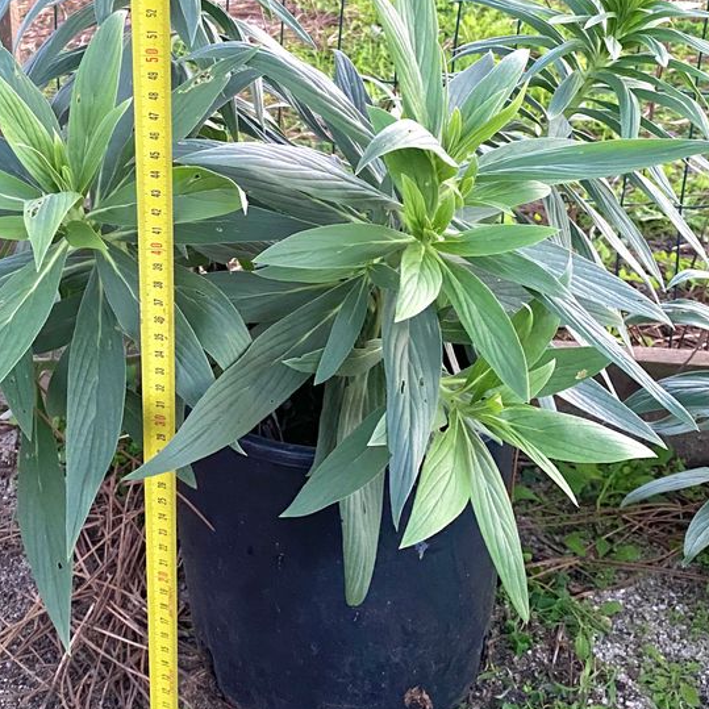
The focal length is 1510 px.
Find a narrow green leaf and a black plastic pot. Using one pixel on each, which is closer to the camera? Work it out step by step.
Narrow green leaf: at (92, 405), depth: about 107.8 cm
Black plastic pot: at (308, 611), depth: about 125.7 cm
Comparison: 107.8 < 125.7
Closer: narrow green leaf
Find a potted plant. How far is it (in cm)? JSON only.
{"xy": [395, 378], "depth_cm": 105.9}
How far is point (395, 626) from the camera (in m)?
1.263
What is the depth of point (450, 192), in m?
1.068
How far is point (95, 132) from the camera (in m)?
1.085
